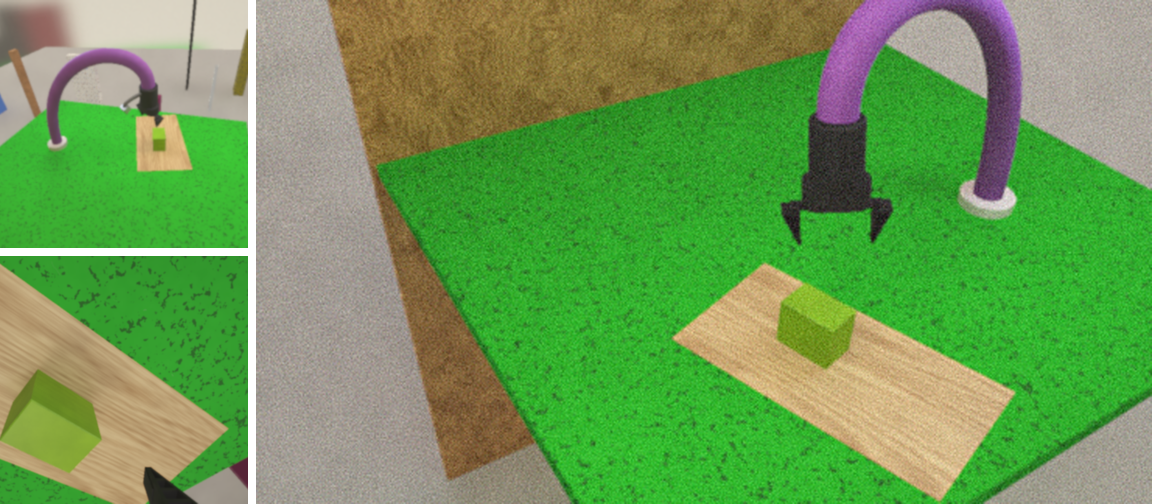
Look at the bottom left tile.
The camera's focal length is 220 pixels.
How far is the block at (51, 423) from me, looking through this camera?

Around 19.1 cm.

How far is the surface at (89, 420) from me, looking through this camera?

Around 22.9 cm.

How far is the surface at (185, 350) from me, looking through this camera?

Around 27.8 cm.

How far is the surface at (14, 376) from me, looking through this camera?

Around 23.2 cm.

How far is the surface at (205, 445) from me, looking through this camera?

Around 36.0 cm.

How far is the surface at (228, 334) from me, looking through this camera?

Around 28.4 cm.

